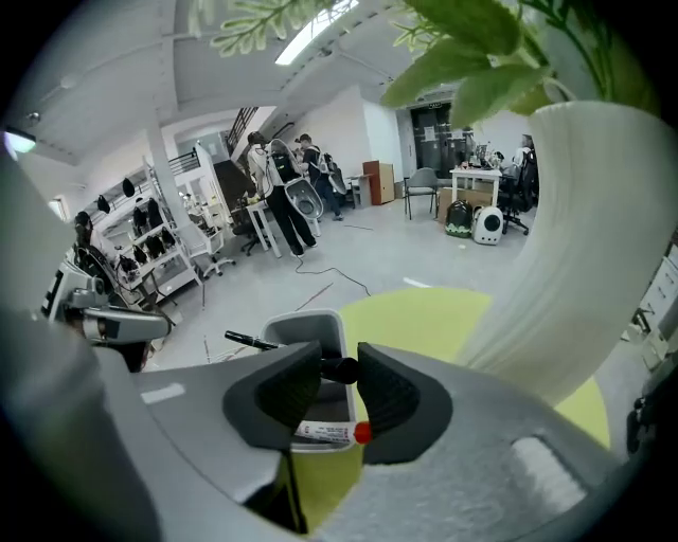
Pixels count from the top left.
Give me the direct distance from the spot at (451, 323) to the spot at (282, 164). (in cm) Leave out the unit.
185.8
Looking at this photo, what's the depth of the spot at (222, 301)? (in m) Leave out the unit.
1.495
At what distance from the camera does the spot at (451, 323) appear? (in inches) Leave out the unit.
8.3
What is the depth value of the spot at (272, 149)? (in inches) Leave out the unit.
52.8
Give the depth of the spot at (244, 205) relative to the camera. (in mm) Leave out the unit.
2663
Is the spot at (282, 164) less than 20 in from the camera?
No.
